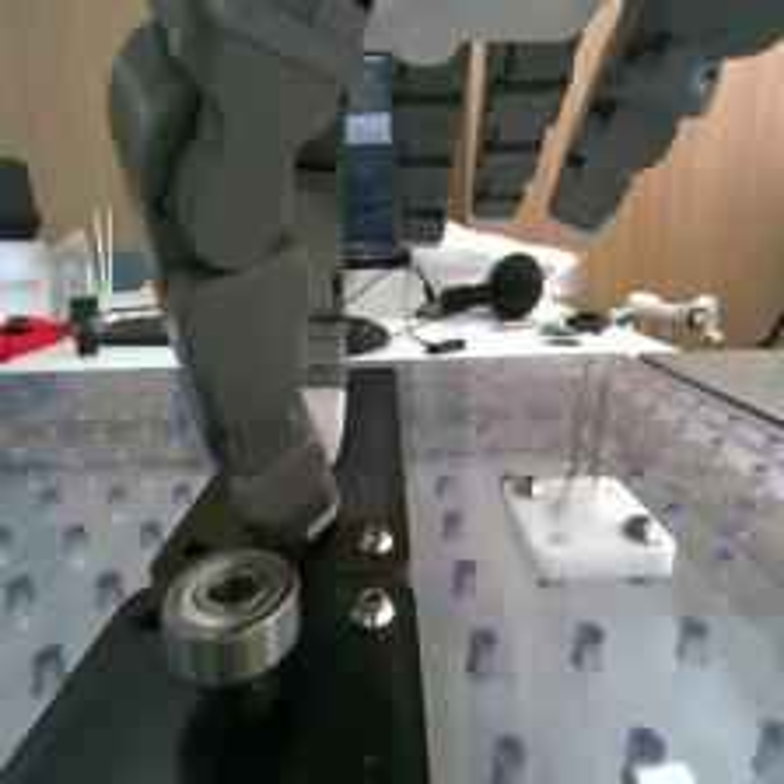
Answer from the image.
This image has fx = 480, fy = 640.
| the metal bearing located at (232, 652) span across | 1.0 inches |
